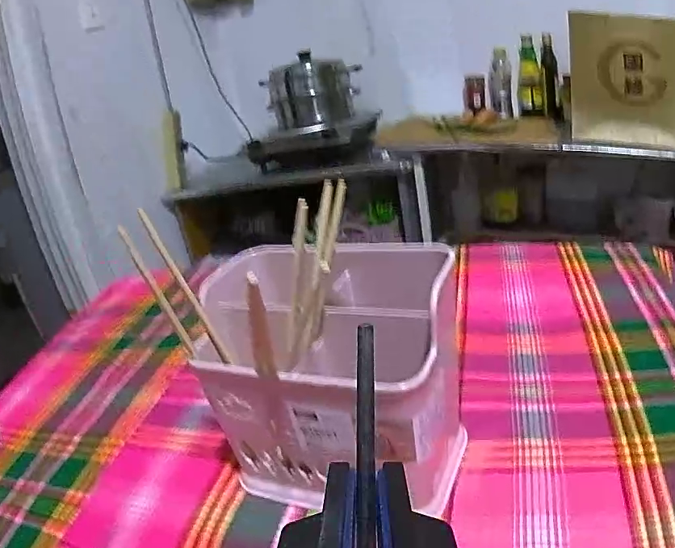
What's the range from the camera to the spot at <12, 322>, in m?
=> 2.505 meters from the camera.
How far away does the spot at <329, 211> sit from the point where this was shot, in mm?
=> 259 millimeters, roughly.
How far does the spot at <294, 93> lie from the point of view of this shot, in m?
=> Roughly 1.325 meters.
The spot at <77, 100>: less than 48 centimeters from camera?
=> No.
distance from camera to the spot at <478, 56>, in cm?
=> It's roughly 139.7 centimeters from the lens.
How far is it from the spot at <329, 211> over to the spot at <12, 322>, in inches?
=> I'd say 117.2 inches.
